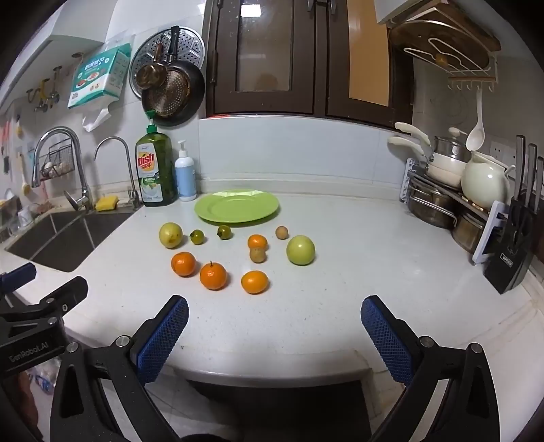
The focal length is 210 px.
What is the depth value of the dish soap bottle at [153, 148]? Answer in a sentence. The dish soap bottle at [153, 148] is at a depth of 480 mm.
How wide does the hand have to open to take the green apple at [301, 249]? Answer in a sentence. To grasp the green apple at [301, 249], the gripper must open about 47 mm.
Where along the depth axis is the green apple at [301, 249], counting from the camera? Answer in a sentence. From where the picture was taken, the green apple at [301, 249] is about 336 mm away.
